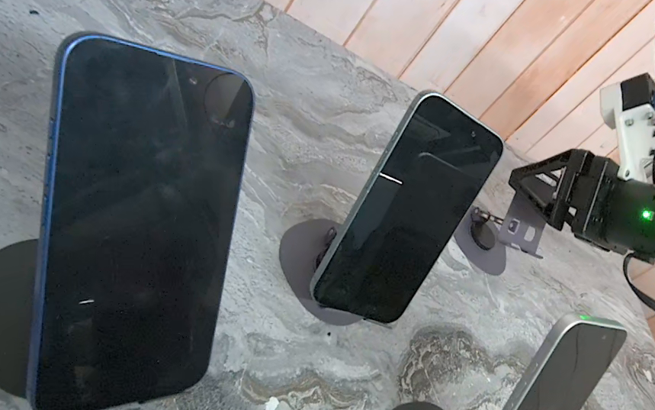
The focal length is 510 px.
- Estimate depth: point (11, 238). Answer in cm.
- 30.4 cm
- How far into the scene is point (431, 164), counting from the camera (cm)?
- 30.2 cm
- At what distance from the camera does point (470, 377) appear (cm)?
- 41.1 cm
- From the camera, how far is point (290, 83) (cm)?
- 48.2 cm
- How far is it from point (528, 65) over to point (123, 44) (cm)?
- 51.4 cm
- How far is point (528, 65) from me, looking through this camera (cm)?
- 60.5 cm
